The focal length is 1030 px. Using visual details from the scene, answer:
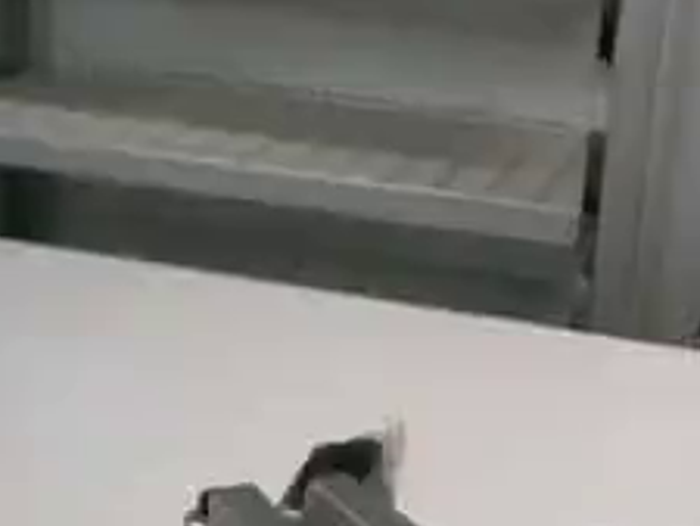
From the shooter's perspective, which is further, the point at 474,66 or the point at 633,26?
the point at 474,66

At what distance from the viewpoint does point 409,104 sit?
1.474 meters

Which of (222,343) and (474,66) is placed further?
(474,66)

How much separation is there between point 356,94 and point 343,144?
0.709ft

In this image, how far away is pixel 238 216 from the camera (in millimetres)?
1604

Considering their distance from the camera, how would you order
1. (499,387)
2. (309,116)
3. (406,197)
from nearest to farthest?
(499,387), (406,197), (309,116)

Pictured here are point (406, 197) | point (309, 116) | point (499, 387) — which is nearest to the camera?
point (499, 387)

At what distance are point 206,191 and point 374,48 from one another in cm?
39.8

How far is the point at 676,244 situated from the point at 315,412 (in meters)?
1.115

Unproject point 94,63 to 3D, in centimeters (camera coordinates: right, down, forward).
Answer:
(-36.4, -29.5, 163.8)

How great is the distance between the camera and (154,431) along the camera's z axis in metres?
0.520

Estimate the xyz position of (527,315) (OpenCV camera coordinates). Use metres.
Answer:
(0.255, 0.076, 1.472)

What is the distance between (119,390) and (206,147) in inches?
29.71

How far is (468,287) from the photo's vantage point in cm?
149.9

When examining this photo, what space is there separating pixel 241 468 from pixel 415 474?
78mm

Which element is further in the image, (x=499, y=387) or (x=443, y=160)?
(x=443, y=160)

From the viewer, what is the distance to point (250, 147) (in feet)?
4.248

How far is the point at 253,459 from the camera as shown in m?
0.498

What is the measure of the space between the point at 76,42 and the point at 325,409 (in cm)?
123.1

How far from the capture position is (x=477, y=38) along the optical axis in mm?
1411

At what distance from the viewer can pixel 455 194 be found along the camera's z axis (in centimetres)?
110.4

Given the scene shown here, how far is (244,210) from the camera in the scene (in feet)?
5.242

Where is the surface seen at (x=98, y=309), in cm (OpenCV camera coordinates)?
(-14.1, 2.6, 65.0)
